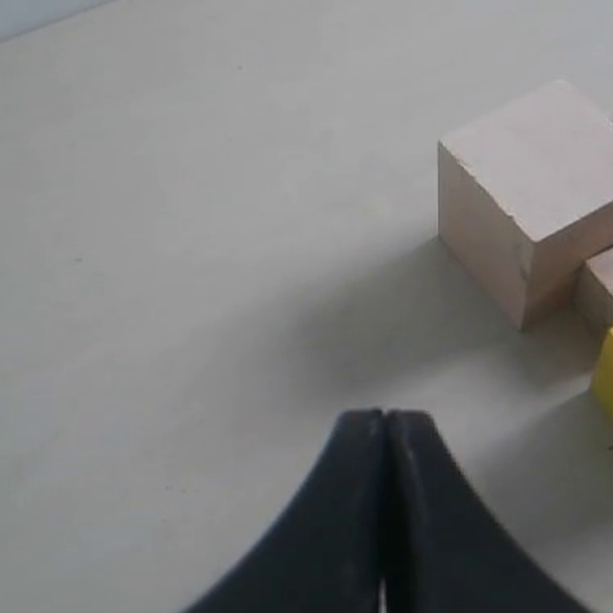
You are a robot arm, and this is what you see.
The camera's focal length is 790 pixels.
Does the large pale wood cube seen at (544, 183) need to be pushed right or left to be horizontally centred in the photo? Left.
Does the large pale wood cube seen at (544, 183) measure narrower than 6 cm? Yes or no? No.
